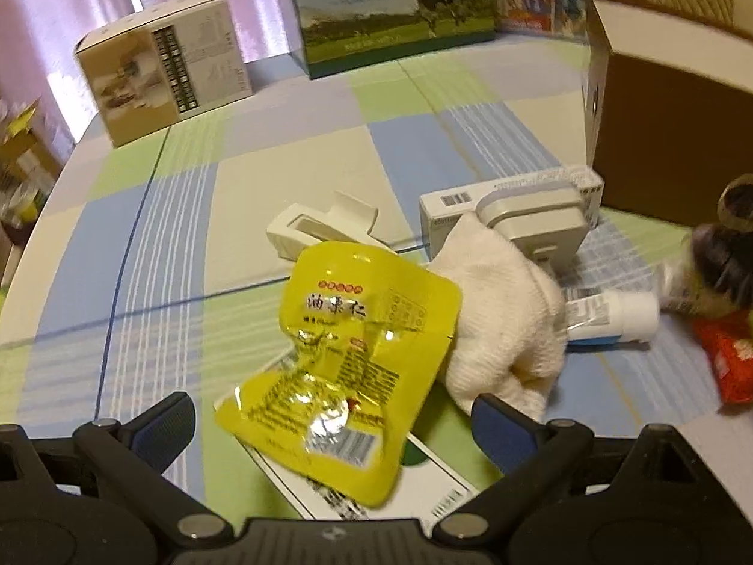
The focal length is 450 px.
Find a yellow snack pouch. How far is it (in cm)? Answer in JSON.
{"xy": [346, 362], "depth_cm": 18.1}
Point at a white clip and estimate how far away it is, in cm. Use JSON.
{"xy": [321, 222], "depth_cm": 28.1}
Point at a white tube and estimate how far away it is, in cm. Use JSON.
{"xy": [611, 315], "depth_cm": 20.1}
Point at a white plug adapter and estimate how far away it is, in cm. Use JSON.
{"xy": [533, 219], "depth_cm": 21.7}
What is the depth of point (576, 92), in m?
0.41
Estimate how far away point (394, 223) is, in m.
0.31
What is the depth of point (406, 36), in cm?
49.7
